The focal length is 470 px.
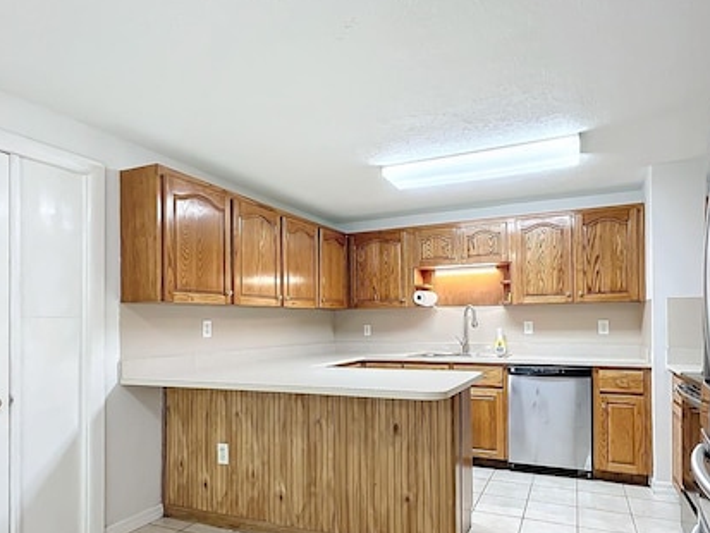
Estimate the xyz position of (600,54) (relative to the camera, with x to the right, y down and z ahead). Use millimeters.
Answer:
(1032, -872, 2035)

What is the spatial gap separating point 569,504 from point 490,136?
248cm

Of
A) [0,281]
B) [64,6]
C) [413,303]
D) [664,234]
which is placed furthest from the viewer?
[413,303]

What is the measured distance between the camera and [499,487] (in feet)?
11.0

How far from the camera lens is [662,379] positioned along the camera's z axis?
130 inches

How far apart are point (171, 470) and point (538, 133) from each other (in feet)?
10.2

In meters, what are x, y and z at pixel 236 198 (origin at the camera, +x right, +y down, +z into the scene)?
(-0.83, -0.45, 3.43)

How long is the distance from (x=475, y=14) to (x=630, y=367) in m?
2.88

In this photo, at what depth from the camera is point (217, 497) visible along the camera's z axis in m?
2.82

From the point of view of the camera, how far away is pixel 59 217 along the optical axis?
8.67 ft

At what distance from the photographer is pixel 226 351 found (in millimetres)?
3638

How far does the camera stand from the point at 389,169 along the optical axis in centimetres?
346

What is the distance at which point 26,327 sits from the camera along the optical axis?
244cm

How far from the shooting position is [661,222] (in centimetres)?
343

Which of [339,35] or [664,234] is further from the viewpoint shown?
[664,234]

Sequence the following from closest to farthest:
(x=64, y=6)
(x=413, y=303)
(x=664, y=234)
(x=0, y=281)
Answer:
(x=64, y=6)
(x=0, y=281)
(x=664, y=234)
(x=413, y=303)

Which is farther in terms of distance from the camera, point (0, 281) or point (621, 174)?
point (621, 174)

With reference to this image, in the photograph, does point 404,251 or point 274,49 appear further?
point 404,251

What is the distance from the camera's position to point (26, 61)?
2.18 m

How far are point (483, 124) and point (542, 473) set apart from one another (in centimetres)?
278

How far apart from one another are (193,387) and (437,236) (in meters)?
2.76

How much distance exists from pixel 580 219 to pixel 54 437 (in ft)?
13.2

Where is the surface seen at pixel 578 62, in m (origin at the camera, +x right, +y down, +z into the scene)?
(0.97, -0.86, 2.10)
